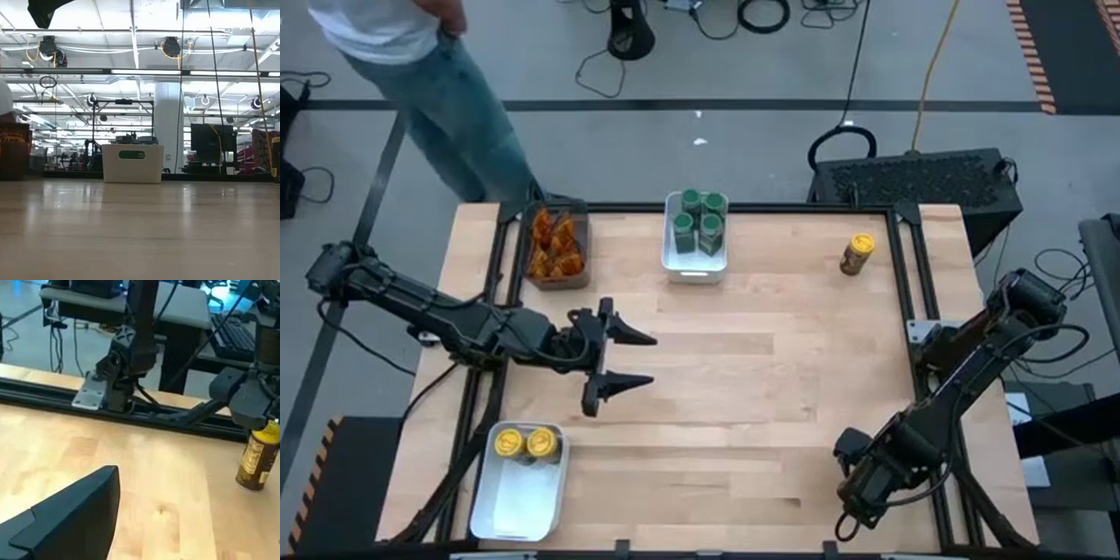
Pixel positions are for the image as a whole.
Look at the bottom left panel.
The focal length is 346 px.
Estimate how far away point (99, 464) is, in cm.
54.7
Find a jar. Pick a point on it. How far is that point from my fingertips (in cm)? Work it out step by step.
Where the fingertips would meet: at (214, 486), depth ~ 11.0 cm
Jar: at (258, 457), depth ~ 53.7 cm
Forward = object depth - fingertip depth = 53.7 - 11.0 = 42.7 cm
Right of the fingertips ~ 10.7 cm
Down from the fingertips ~ 2.9 cm
Total distance = sqrt(forward**2 + right**2 + down**2) = sqrt(42.7**2 + 10.7**2 + 2.9**2) = 44.1 cm
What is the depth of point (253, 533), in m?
0.48
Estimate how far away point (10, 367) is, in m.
0.78
